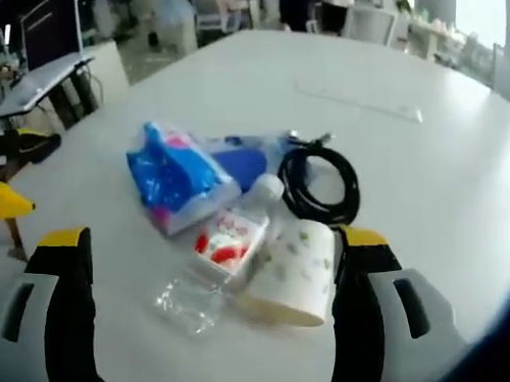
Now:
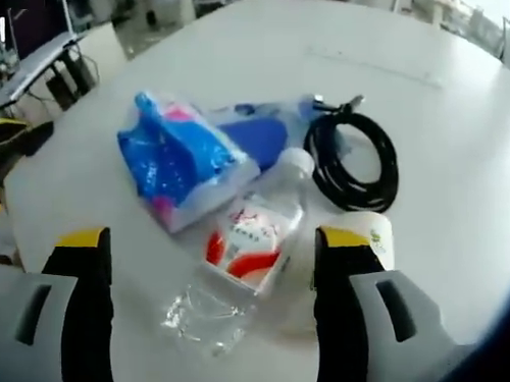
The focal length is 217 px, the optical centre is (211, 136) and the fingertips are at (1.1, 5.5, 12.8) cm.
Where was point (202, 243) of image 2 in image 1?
[192, 244]
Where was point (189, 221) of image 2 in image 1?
[183, 226]
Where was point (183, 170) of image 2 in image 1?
[180, 187]
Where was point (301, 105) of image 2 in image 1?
[280, 139]
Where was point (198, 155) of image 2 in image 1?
[193, 176]
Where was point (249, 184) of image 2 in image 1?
[231, 200]
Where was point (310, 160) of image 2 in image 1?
[280, 185]
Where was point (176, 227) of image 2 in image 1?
[173, 231]
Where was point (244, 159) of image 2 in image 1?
[229, 181]
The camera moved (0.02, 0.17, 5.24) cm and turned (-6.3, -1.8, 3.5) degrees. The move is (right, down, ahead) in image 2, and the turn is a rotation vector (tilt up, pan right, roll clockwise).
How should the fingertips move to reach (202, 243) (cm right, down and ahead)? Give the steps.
Same point in image 1: (192, 244)
Lens distortion: too large to triangulate
Estimated depth ≈ 16.7 cm
Right of the camera ≈ -0.7 cm
Down from the camera ≈ 9.1 cm
Offset = (right, down, depth) - fingertips = (-0.7, 9.1, 16.7) - (1.1, 5.5, 12.8) = (-1.8, 3.6, 3.9) cm
Between the fingers? no
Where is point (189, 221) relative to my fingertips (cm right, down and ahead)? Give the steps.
Same point in image 1: (183, 226)
Lens distortion: too large to triangulate
Estimated depth ≈ 16.2 cm
Right of the camera ≈ -1.7 cm
Down from the camera ≈ 6.7 cm
Offset = (right, down, depth) - fingertips = (-1.7, 6.7, 16.2) - (1.1, 5.5, 12.8) = (-2.8, 1.2, 3.4) cm
Between the fingers? no
